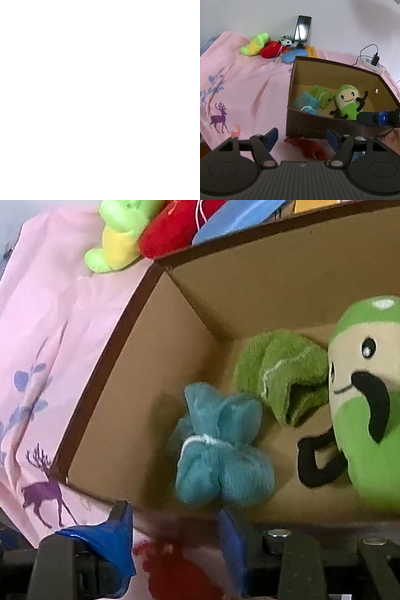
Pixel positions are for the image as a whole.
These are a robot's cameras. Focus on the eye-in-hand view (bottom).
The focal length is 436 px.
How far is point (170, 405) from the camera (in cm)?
35.7
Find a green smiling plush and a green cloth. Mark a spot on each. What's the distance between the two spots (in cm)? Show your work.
Green smiling plush: pixel (385, 406), depth ≈ 19.3 cm
Green cloth: pixel (282, 370), depth ≈ 29.9 cm
Difference across the image ≈ 3.6 cm
Depth difference = 29.9 − 19.3 = 10.6 cm
Total distance = √(difference across the image² + depth difference²) = √(3.6² + 10.6²) = 11.2 cm
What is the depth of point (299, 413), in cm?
30.2
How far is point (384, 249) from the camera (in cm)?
27.0
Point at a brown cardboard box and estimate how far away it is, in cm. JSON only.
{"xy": [122, 376], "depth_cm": 31.4}
